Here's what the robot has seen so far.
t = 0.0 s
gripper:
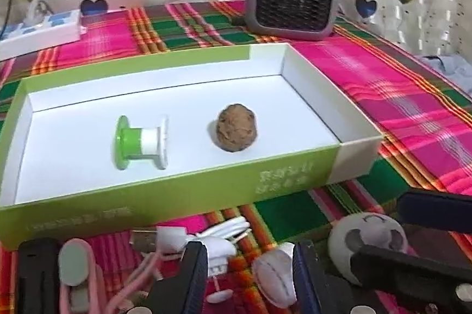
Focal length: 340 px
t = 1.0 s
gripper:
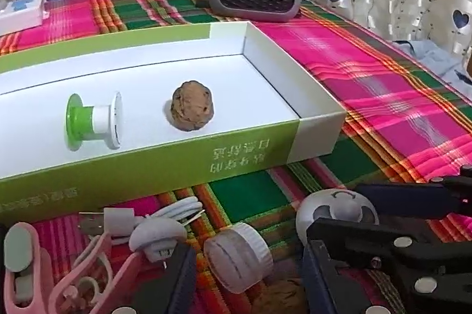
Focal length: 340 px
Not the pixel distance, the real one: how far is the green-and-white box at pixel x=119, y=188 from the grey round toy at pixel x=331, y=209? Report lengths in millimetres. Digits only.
104
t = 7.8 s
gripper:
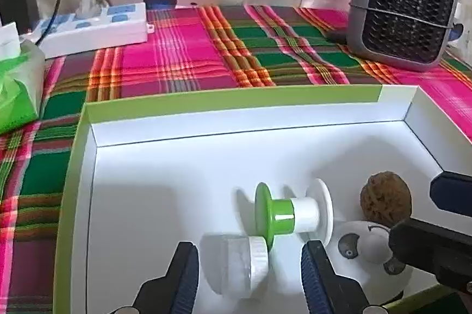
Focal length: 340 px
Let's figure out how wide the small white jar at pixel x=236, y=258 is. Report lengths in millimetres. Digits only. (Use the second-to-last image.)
25
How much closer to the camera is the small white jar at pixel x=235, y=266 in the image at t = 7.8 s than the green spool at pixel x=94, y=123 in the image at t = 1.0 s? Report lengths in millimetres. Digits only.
52
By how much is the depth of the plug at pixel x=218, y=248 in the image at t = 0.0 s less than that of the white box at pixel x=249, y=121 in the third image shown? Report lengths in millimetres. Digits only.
68
